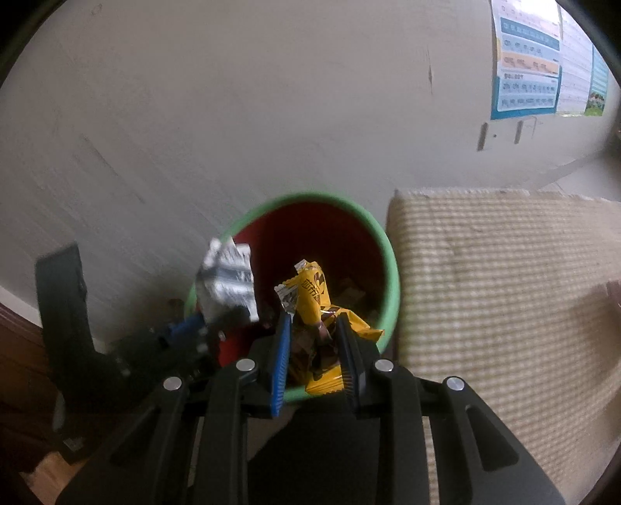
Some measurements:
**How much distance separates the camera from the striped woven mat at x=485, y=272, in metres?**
0.202

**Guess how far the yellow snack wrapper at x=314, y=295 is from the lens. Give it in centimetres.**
11.9

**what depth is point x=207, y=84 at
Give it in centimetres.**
25.0

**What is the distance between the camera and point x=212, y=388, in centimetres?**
6.4

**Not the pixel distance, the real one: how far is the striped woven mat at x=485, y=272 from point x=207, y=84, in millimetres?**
432

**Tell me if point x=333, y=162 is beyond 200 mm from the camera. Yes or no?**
Yes

